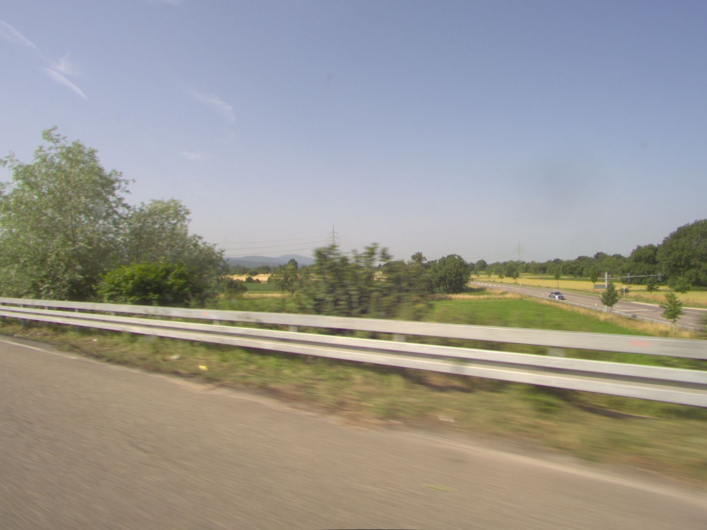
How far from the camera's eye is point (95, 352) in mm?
9162

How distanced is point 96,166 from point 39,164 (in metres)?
2.71

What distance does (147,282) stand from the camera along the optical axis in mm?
16038

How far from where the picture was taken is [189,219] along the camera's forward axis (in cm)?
2014

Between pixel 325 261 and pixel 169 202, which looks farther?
pixel 169 202

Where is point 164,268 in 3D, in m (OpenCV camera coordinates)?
(-7.56, 0.15, 17.64)

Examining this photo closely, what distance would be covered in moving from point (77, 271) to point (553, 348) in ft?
58.6

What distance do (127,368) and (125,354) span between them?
3.19 ft

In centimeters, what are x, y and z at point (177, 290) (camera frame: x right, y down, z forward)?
(-669, 93, 1676)

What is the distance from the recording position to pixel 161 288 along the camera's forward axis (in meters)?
16.7

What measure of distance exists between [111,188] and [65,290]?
14.5 feet

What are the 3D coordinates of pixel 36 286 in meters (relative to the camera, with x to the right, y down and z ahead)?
(-12.25, 0.81, 17.19)

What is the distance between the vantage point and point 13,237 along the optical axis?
16.4 m

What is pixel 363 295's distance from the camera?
9.95 meters

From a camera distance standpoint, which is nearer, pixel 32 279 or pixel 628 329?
pixel 32 279

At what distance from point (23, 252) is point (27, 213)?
2.83m

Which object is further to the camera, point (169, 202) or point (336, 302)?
point (169, 202)

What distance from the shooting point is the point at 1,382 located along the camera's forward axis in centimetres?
674

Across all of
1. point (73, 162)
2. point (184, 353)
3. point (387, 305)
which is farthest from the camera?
point (73, 162)

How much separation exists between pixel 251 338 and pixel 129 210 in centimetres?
1634

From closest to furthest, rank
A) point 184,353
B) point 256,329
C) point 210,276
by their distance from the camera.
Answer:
1. point 256,329
2. point 184,353
3. point 210,276

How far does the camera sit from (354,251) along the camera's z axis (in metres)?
10.6

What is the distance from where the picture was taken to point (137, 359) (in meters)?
8.24
